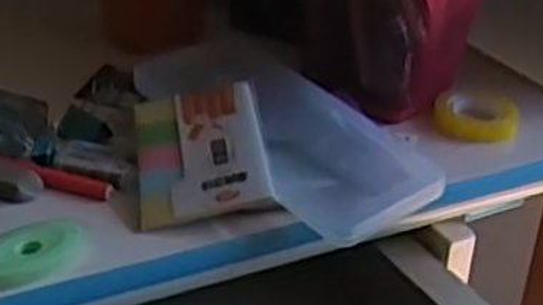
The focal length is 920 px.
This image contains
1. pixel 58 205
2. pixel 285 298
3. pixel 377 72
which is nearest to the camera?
pixel 58 205

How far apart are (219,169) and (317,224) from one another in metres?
0.051

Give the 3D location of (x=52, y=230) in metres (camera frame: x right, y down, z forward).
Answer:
(-0.088, 0.031, 0.380)

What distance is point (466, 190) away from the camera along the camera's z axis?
0.472 m

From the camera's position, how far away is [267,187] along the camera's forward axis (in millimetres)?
399

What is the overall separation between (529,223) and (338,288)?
0.197 metres

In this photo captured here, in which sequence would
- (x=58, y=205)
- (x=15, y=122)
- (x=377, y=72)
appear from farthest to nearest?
(x=377, y=72) > (x=15, y=122) > (x=58, y=205)

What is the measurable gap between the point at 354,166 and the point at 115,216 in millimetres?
108

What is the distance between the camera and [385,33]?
475 mm

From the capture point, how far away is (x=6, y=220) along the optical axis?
38.9 centimetres

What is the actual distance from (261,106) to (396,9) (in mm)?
91

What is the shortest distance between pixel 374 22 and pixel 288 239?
5.51 inches

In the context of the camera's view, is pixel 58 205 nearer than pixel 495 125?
Yes

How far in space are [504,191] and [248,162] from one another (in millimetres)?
146

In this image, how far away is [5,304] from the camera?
14.17 inches

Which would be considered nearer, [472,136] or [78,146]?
[78,146]

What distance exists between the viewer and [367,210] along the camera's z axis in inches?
15.48

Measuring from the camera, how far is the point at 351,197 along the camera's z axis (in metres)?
0.402

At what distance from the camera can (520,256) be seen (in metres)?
0.672

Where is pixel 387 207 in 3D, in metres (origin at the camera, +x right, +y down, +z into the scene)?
(0.050, 0.024, 0.394)

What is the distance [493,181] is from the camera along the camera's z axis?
0.477 metres

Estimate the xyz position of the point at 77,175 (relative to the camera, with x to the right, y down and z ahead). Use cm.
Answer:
(-8.6, 1.0, 41.9)
